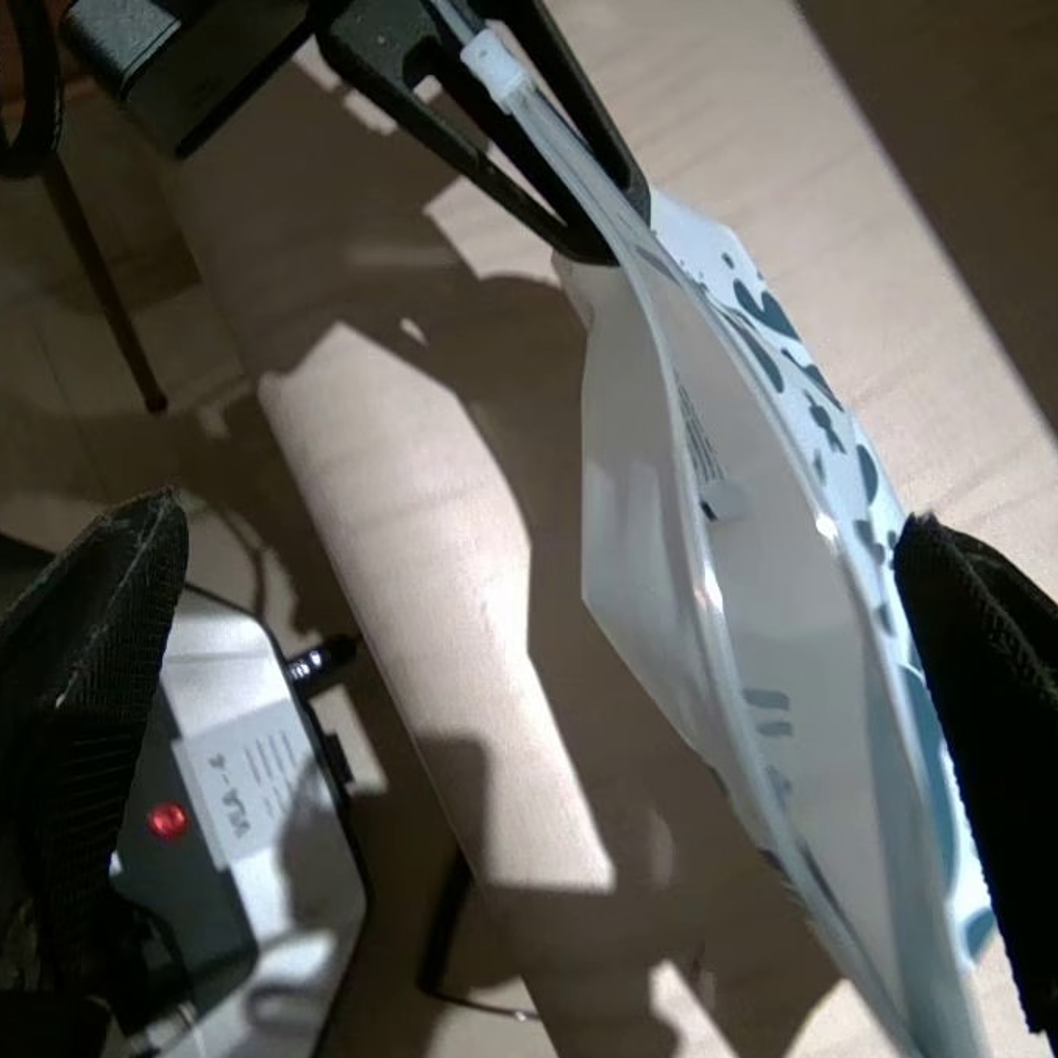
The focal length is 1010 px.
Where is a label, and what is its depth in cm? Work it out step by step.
Location: (244, 762)
Endpoints: (230, 721), (277, 842)
Apparent size = √((277 − 230)² + (842 − 721)²) = 130 px
Real size ≈ 9.9 cm
Distance = focal length × real size / apparent size = 1010 × 9.9 / 130 = 76.9 cm
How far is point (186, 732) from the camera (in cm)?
77.6
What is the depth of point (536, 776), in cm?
28.3
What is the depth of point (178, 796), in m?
0.767
